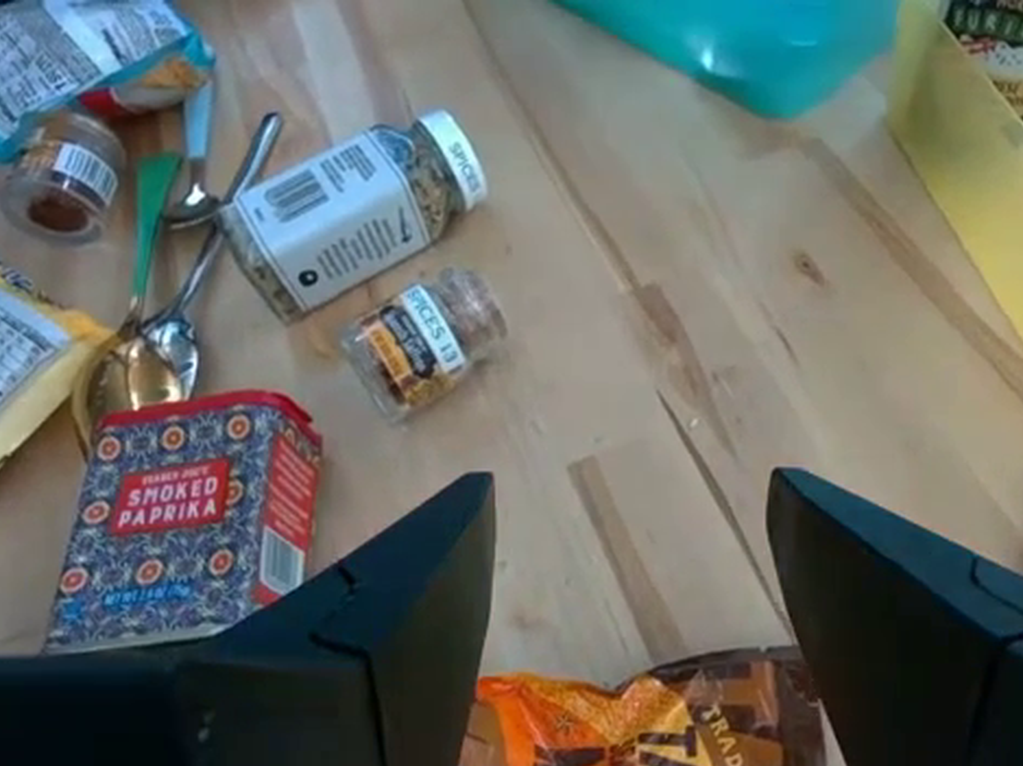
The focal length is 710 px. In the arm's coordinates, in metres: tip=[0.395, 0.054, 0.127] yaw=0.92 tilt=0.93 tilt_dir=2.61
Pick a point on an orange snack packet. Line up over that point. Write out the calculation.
Orange snack packet: at (638, 732)
Going straight down, the gripper lands at: (674, 672)
Offset right in the image ≈ -0.012 m
Offset up in the image ≈ -0.018 m
Image right, in the arm's axes = (cos(yaw), sin(yaw)) = (cos(0.92), sin(0.92)) = (0.606, 0.796)
Image up, in the arm's axes = (-sin(yaw), cos(yaw)) = (-0.796, 0.606)
Move = offset right × image right + offset up × image up = -0.012 × (0.606, 0.796) + (-0.018) × (-0.796, 0.606) = (0.007, -0.020) m
Target = tip + move = (0.395, 0.054) + (0.007, -0.020) = (0.402, 0.034) m
Distance to move = √(0.007² + (-0.020)²) = 0.021 m
Lined up already (within 0.02 m)? 0.021 ≥ 0.02, so no
